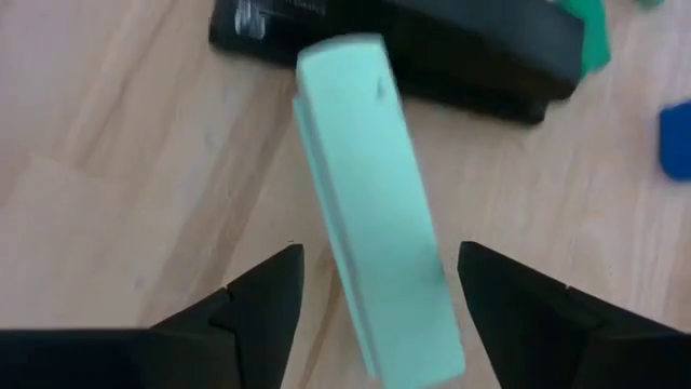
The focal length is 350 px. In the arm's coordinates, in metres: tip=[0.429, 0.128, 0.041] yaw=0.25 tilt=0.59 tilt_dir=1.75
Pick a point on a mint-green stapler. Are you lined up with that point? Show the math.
Mint-green stapler: pixel (373, 193)
Where the gripper would land: (380, 255)
Error right in the picture ~ -0.004 m
Error up in the picture ~ 0.017 m
Picture right, in the arm's axes = (cos(yaw), sin(yaw)) = (cos(0.25), sin(0.25)) = (0.969, 0.247)
Picture up, in the arm's axes = (-sin(yaw), cos(yaw)) = (-0.247, 0.969)
Move = error right * picture right + error up * picture up = -0.004 * (0.969, 0.247) + 0.017 * (-0.247, 0.969) = (-0.008, 0.015) m
Goal = tip + move = (0.429, 0.128) + (-0.008, 0.015) = (0.421, 0.143) m
Distance to move = sqrt((-0.008)**2 + 0.015**2) = 0.017 m
Lined up (within 0.02 m)? 0.017 < 0.02, so yes
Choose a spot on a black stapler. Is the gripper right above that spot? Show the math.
Black stapler: pixel (431, 49)
Where the gripper would land: (380, 255)
Error right in the picture ~ 0.019 m
Error up in the picture ~ 0.075 m
Picture right, in the arm's axes = (cos(yaw), sin(yaw)) = (cos(0.25), sin(0.25)) = (0.969, 0.247)
Picture up, in the arm's axes = (-sin(yaw), cos(yaw)) = (-0.247, 0.969)
Move = error right * picture right + error up * picture up = 0.019 * (0.969, 0.247) + 0.075 * (-0.247, 0.969) = (0.000, 0.077) m
Goal = tip + move = (0.429, 0.128) + (0.000, 0.077) = (0.429, 0.205) m
Distance to move = sqrt(0.000**2 + 0.077**2) = 0.077 m
Lined up (within 0.02 m)? 0.077 >= 0.02, so no
